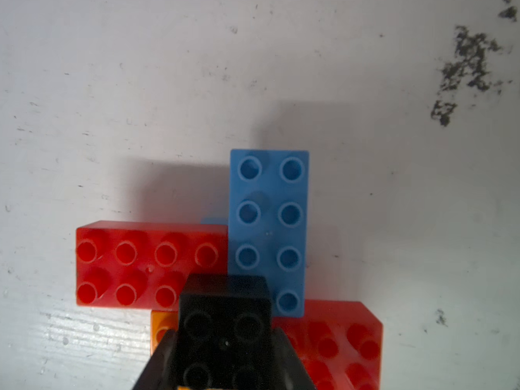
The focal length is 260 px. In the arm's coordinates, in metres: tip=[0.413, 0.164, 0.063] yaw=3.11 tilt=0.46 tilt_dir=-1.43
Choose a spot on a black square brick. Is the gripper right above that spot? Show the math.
Black square brick: at (226, 325)
Going straight down, the gripper lands at: (224, 342)
Error right in the picture ≈ 0.002 m
Error up in the picture ≈ 0.011 m
Picture right, in the arm's axes = (cos(yaw), sin(yaw)) = (cos(3.11), sin(3.11)) = (-1.000, 0.032)
Picture up, in the arm's axes = (-sin(yaw), cos(yaw)) = (-0.032, -1.000)
Move = error right * picture right + error up * picture up = 0.002 * (-1.000, 0.032) + 0.011 * (-0.032, -1.000) = (-0.002, -0.011) m
Goal = tip + move = (0.413, 0.164) + (-0.002, -0.011) = (0.411, 0.153) m
Distance to move = sqrt((-0.002)^2 + (-0.011)^2) = 0.011 m
Lined up (within 0.02 m)? 0.011 < 0.02, so yes
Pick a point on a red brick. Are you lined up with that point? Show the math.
Red brick: at (151, 263)
Going straight down, the gripper lands at: (224, 342)
Error right in the picture ≈ -0.032 m
Error up in the picture ≈ 0.022 m
Picture right, in the arm's axes = (cos(yaw), sin(yaw)) = (cos(3.11), sin(3.11)) = (-1.000, 0.032)
Picture up, in the arm's axes = (-sin(yaw), cos(yaw)) = (-0.032, -1.000)
Move = error right * picture right + error up * picture up = -0.032 * (-1.000, 0.032) + 0.022 * (-0.032, -1.000) = (0.031, -0.023) m
Goal = tip + move = (0.413, 0.164) + (0.031, -0.023) = (0.444, 0.141) m
Distance to move = sqrt(0.031^2 + (-0.023)^2) = 0.039 m
Lined up (within 0.02 m)? 0.039 >= 0.02, so no
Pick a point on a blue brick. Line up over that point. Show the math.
Blue brick: at (270, 225)
Going straight down, the gripper lands at: (224, 342)
Error right in the picture ≈ 0.017 m
Error up in the picture ≈ 0.039 m
Picture right, in the arm's axes = (cos(yaw), sin(yaw)) = (cos(3.11), sin(3.11)) = (-1.000, 0.032)
Picture up, in the arm's axes = (-sin(yaw), cos(yaw)) = (-0.032, -1.000)
Move = error right * picture right + error up * picture up = 0.017 * (-1.000, 0.032) + 0.039 * (-0.032, -1.000) = (-0.018, -0.038) m
Goal = tip + move = (0.413, 0.164) + (-0.018, -0.038) = (0.395, 0.126) m
Distance to move = sqrt((-0.018)^2 + (-0.038)^2) = 0.042 m
Already lined up (within 0.02 m)? 0.042 >= 0.02, so no
